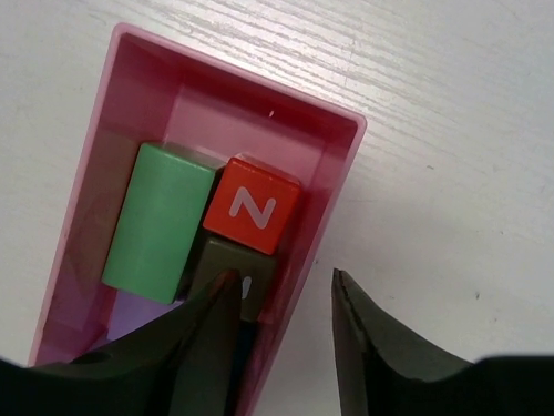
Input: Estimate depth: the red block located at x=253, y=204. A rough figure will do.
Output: Approximately 17 cm.
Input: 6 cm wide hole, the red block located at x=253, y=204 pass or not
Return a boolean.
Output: True
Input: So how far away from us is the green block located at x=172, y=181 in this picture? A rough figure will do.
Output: Approximately 16 cm.
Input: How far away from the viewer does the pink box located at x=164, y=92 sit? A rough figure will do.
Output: Approximately 17 cm.
